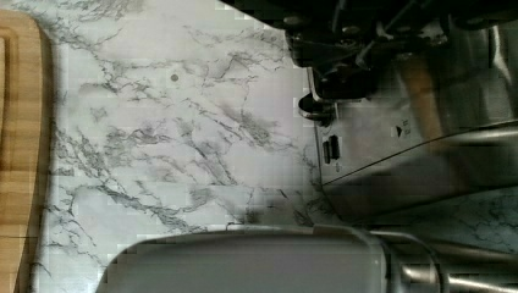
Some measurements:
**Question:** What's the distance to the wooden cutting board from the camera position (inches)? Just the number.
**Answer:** 10.8

